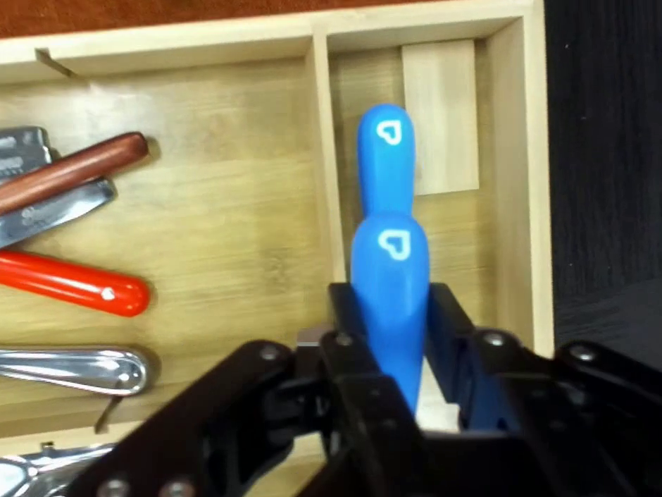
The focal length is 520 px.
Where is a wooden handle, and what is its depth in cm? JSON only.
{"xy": [23, 189], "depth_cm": 21.5}
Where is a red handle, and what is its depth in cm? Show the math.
Location: (60, 280)
Opposite edges: (48, 297), (57, 259)
Apparent size = √((57 - 48)² + (297 - 259)²) = 39 px
Real size ≈ 1.7 cm
Distance = focal length · real size / apparent size = 520 · 1.7 / 39 = 22.7 cm
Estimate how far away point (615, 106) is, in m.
0.893
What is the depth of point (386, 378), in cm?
10.3
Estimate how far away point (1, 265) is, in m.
0.227
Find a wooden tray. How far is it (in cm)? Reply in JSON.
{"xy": [539, 183], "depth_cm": 20.5}
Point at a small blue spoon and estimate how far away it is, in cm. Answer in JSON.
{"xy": [391, 274], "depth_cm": 16.4}
